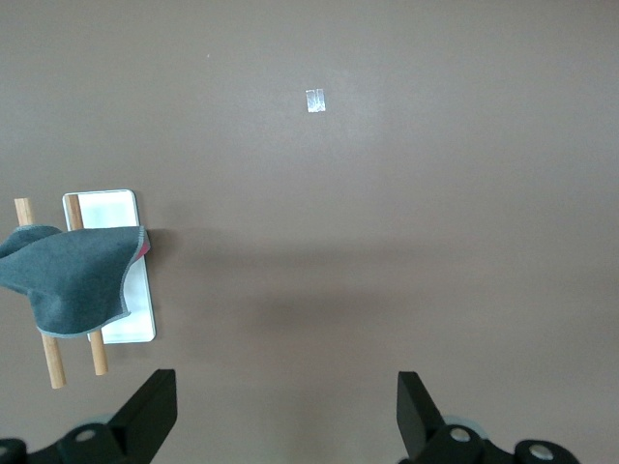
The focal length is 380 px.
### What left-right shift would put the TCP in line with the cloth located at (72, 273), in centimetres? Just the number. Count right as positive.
-27.3

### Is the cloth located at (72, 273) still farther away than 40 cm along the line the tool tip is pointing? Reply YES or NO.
NO

